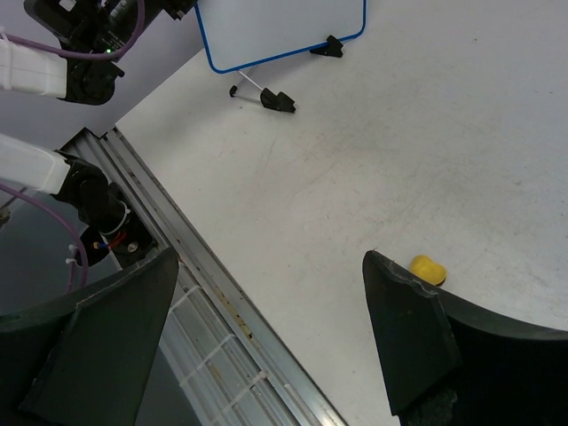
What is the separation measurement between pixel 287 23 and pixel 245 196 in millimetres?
301

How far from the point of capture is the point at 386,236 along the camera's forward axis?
1.467ft

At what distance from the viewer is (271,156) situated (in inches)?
22.73

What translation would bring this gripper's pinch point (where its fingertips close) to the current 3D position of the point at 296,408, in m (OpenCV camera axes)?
(0.021, 0.199, 0.242)

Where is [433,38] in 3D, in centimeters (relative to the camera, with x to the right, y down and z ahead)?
(25.1, -30.2, 57.8)

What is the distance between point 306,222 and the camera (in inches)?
19.57

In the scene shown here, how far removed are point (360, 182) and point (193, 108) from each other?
403 millimetres

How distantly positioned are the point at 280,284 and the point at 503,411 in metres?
0.41

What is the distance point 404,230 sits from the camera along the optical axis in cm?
44.3

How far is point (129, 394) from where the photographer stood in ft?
0.34

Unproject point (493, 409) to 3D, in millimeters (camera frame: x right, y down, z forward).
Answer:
(39, 36, 64)

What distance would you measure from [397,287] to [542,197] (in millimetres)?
404

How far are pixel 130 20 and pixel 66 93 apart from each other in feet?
0.43

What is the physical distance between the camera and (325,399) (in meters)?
0.39

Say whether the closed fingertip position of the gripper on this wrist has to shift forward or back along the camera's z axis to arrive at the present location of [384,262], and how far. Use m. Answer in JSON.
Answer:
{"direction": "back", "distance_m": 0.022}

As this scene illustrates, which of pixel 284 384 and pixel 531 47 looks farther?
pixel 531 47

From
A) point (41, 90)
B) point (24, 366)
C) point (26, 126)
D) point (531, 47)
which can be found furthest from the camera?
point (26, 126)

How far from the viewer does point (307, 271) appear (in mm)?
462

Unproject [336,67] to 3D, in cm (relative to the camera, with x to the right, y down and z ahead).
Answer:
(9.4, -27.1, 62.3)

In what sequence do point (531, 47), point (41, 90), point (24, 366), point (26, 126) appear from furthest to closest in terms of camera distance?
point (26, 126), point (531, 47), point (41, 90), point (24, 366)

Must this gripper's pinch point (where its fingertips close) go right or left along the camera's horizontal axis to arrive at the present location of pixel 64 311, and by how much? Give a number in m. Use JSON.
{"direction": "left", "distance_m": 0.045}

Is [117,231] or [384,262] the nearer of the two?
[384,262]

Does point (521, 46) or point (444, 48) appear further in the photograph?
point (444, 48)

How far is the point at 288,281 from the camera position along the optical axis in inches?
18.25

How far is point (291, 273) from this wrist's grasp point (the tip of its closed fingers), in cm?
32.4

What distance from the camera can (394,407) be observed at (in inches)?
4.30

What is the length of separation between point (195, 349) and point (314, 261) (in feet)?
0.65
